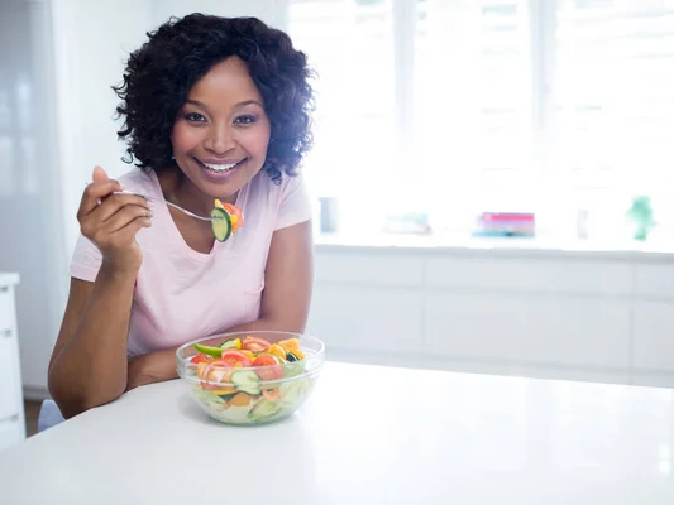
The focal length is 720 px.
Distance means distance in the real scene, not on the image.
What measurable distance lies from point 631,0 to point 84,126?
2411 mm

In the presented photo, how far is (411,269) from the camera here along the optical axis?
113 inches

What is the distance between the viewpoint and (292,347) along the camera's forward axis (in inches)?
42.1

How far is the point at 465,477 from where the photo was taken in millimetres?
813

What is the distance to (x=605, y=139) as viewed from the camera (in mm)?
3061

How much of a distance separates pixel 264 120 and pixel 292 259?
1.00 ft

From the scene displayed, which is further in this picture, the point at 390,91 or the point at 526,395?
the point at 390,91

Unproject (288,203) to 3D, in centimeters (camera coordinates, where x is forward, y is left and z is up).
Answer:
(151, 10, 10)

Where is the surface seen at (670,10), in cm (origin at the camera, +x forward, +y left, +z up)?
(293, -137, 99)

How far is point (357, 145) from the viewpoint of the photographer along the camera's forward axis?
3407 millimetres

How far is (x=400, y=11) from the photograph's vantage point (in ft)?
10.9

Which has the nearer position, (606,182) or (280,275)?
(280,275)

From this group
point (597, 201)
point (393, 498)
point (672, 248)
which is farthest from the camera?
point (597, 201)

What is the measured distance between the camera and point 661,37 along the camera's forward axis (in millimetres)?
2942

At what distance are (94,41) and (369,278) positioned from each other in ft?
5.43

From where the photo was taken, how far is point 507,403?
108cm

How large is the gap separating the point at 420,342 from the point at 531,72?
4.28 ft

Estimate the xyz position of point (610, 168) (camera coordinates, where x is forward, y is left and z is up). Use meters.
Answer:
(3.06, -1.17, 0.36)

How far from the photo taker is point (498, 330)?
110 inches

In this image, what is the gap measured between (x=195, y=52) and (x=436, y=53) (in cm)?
219

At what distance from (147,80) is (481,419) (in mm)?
841

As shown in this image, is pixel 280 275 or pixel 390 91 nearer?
pixel 280 275

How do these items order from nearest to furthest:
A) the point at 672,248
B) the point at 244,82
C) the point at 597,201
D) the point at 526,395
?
the point at 526,395, the point at 244,82, the point at 672,248, the point at 597,201
